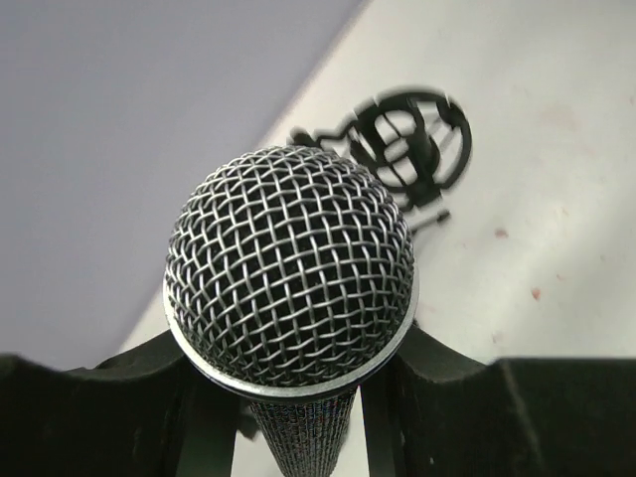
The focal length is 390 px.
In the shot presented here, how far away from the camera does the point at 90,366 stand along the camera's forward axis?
2.353 ft

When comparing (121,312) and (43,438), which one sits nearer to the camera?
(43,438)

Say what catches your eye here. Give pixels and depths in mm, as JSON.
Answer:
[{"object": "microphone", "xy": [288, 267], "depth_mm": 71}]

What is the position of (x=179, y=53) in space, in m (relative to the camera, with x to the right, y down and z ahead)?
(-0.220, -0.296, 0.601)

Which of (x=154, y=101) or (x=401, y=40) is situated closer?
(x=154, y=101)

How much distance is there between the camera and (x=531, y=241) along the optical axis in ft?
1.650

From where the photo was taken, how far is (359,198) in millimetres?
80

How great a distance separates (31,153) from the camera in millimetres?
517

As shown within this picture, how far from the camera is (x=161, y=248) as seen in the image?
725 mm

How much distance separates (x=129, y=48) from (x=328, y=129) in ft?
1.133

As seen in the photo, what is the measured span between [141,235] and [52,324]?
0.200m

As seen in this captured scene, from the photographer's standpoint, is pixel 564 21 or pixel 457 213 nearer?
pixel 457 213

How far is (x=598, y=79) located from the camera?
543mm

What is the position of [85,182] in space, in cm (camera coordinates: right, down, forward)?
(-35.4, -9.2, 58.1)

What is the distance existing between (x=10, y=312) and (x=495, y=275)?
701 millimetres

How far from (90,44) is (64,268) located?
0.336 metres

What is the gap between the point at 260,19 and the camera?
67.5cm

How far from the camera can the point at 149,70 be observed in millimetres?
580
